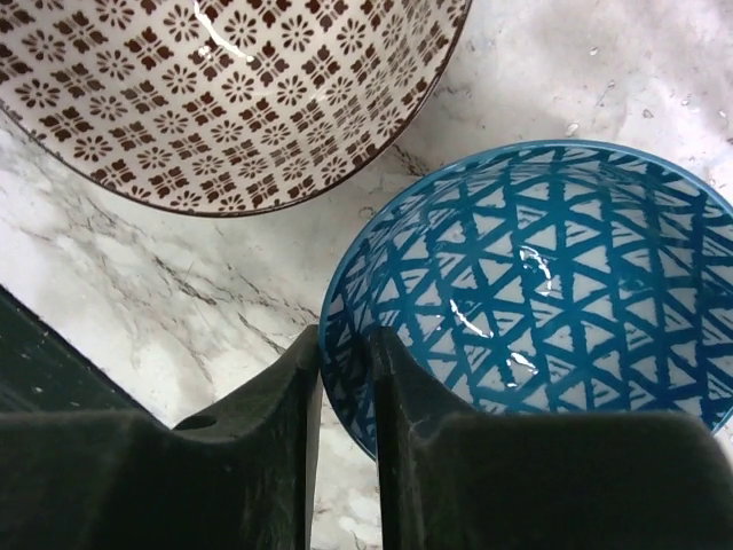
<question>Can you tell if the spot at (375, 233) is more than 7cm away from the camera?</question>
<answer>yes</answer>
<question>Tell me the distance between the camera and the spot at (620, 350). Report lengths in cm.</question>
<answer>Maybe 15.1cm.</answer>
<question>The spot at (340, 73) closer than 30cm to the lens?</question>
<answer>yes</answer>
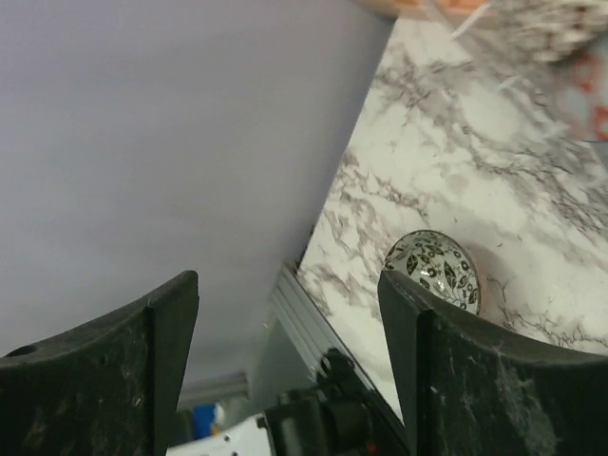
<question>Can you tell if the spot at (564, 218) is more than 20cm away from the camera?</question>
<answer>yes</answer>
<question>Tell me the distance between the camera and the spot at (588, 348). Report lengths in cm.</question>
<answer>Maybe 29.2cm.</answer>
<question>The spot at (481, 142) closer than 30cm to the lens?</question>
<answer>no</answer>
